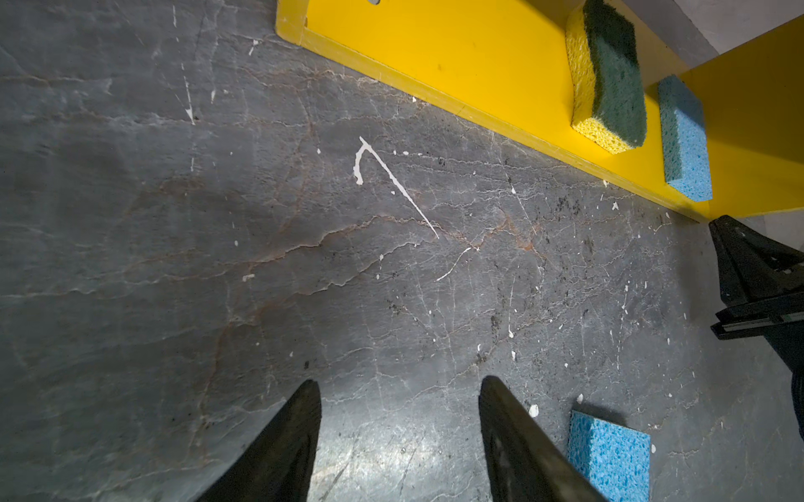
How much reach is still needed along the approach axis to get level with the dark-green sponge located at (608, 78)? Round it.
0.19 m
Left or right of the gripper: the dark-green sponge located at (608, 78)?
right
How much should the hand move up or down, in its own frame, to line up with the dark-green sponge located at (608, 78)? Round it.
up by 0.10 m
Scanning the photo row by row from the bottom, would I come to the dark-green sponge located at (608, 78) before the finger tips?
no
